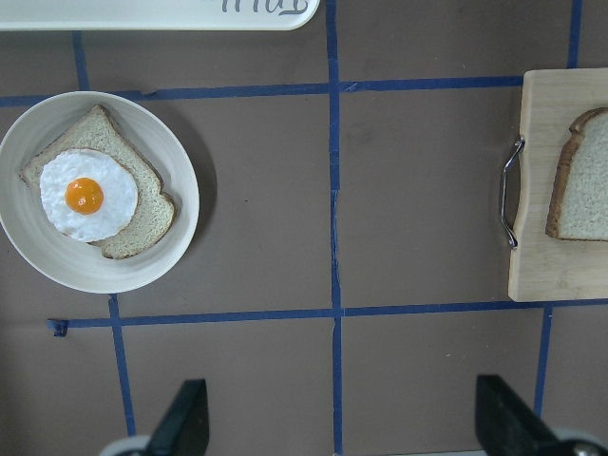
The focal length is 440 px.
Find a plate and give the pixel.
column 57, row 271
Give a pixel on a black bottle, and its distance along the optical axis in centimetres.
This photo doesn't show any black bottle.
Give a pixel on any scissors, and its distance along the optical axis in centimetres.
I don't see the scissors anywhere in the frame.
